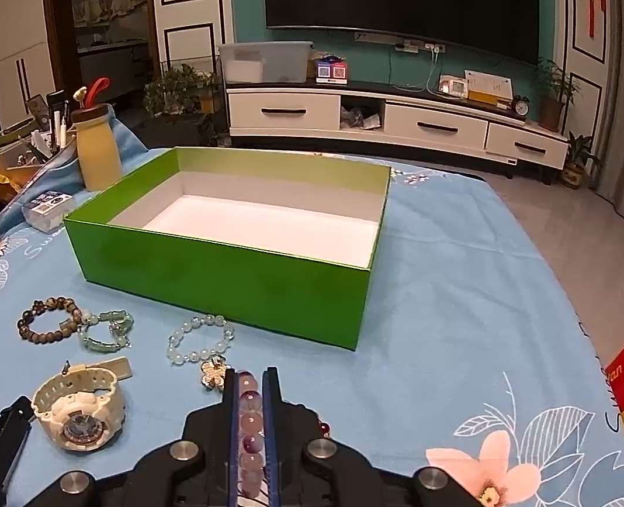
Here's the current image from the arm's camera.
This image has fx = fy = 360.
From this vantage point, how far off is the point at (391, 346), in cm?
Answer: 26.7 centimeters.
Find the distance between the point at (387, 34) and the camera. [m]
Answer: 1.774 meters.
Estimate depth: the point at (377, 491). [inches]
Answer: 2.4 inches.
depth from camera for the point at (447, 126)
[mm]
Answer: 1795 millimeters.
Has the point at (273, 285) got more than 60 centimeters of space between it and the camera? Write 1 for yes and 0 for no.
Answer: 0
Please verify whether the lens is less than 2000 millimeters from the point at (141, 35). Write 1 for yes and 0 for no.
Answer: 0
